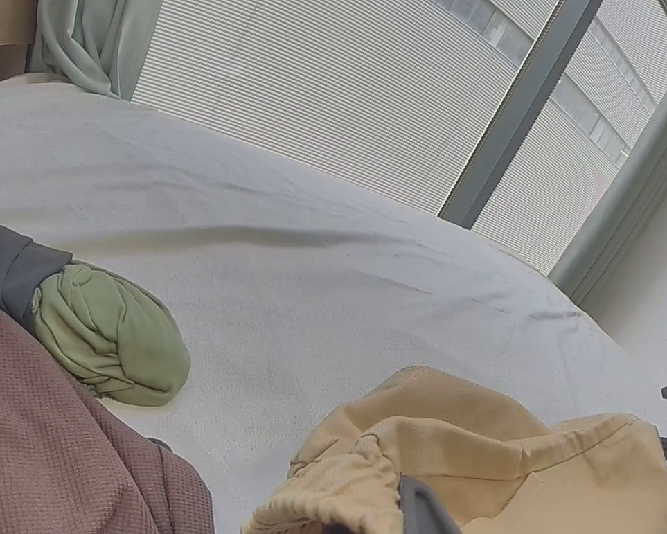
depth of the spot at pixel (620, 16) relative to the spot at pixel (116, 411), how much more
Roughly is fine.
876 mm
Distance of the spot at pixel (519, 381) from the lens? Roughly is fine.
468 mm
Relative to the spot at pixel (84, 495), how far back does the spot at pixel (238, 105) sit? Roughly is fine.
971 mm
